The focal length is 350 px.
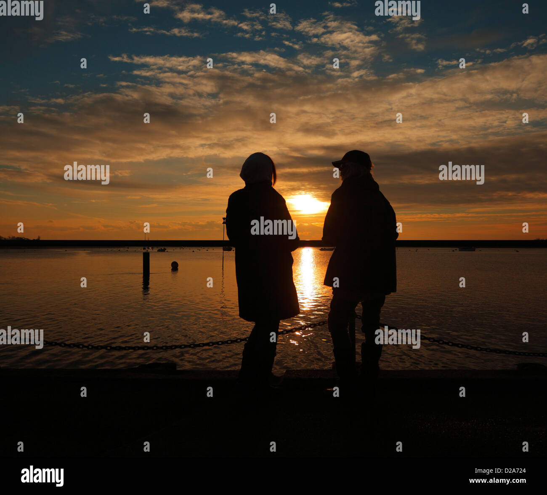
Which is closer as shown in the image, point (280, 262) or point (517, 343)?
point (280, 262)

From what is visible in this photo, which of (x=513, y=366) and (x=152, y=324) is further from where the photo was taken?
(x=152, y=324)

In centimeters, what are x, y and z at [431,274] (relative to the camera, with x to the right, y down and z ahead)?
(2101, 358, 4675)

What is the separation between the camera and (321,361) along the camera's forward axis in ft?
35.7

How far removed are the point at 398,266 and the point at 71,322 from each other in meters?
54.6

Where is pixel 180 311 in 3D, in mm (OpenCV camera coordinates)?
(-5234, 3584, 19828)

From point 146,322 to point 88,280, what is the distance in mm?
21037

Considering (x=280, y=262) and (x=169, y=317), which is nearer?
(x=280, y=262)

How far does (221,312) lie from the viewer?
19.5m

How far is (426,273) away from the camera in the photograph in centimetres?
4788

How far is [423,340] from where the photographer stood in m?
13.4

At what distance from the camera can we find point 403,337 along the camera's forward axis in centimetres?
1362

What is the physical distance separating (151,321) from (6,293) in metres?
14.8

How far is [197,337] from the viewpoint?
14.0 meters

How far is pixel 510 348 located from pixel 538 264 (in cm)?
7512

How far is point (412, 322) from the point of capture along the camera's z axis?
1734cm

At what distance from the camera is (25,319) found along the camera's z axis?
1625cm

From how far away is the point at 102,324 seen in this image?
15828 millimetres

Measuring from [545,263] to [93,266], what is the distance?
9112 centimetres

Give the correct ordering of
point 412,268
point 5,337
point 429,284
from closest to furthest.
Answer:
point 5,337 < point 429,284 < point 412,268

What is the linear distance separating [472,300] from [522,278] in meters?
22.5

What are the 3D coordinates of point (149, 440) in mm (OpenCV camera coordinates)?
(-1059, 1645, 2994)

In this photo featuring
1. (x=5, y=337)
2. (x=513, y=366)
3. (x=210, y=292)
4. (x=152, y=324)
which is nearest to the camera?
(x=513, y=366)
